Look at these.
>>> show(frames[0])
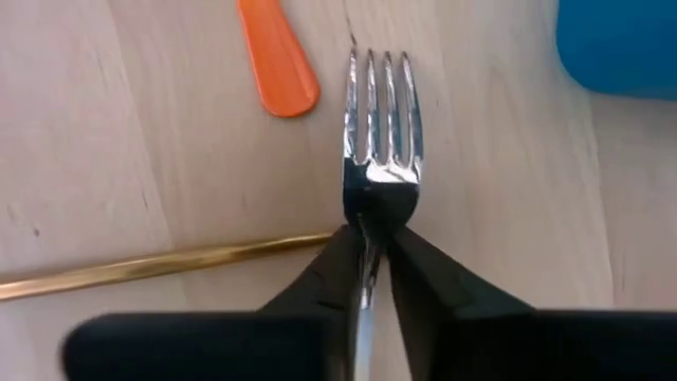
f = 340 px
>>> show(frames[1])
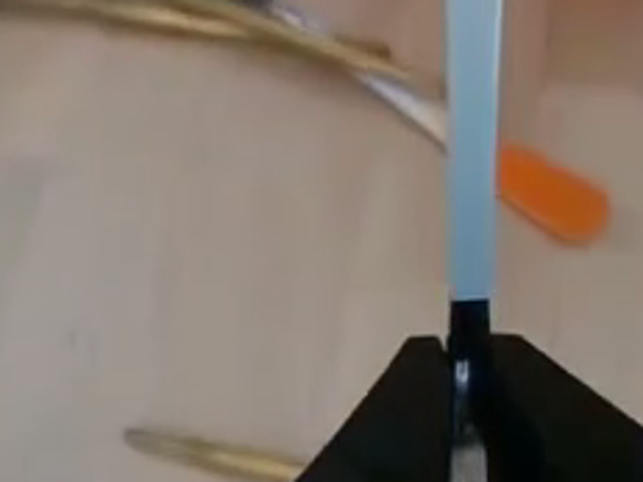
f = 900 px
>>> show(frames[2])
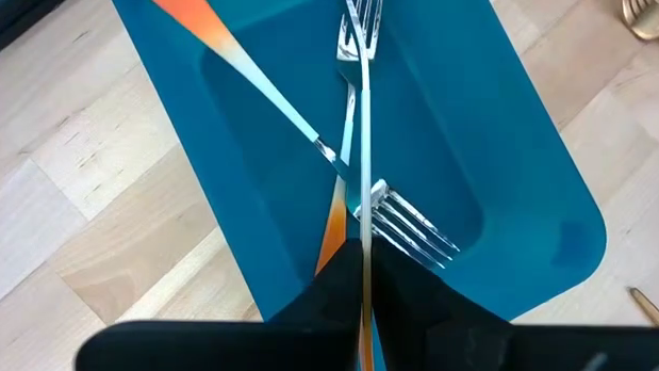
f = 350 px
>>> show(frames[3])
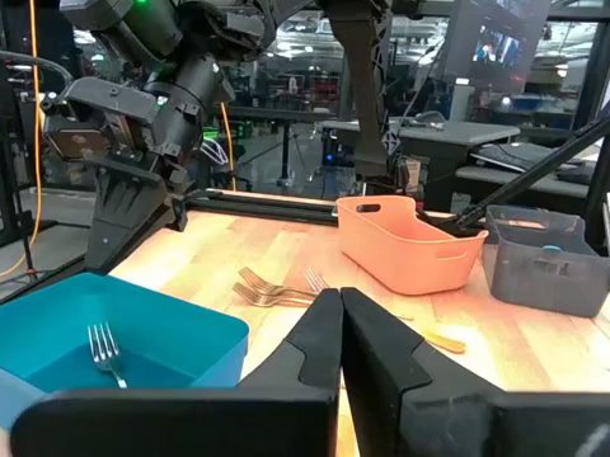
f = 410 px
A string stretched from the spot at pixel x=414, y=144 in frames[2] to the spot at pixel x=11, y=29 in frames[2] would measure 0.22 m.
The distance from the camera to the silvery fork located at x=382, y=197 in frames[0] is 0.09 m.
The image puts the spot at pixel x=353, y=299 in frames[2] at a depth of 0.07 m.
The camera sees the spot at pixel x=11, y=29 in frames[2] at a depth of 0.18 m.
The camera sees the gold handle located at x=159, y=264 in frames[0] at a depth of 0.10 m.
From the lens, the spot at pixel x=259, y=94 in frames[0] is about 0.10 m away.
